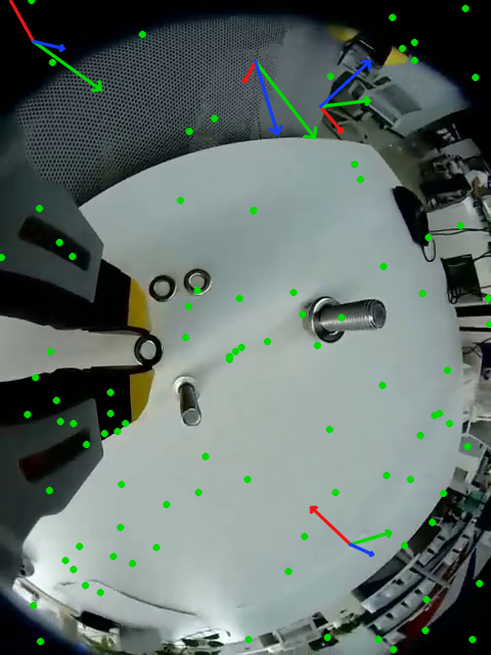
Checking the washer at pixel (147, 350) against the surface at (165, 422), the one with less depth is the washer at pixel (147, 350).
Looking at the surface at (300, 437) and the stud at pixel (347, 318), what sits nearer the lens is the stud at pixel (347, 318).
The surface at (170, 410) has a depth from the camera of 14.3 centimetres.
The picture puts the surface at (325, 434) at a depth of 18.4 centimetres.
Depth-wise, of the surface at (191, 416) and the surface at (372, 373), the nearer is the surface at (191, 416).
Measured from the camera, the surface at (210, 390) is 15.2 centimetres away.
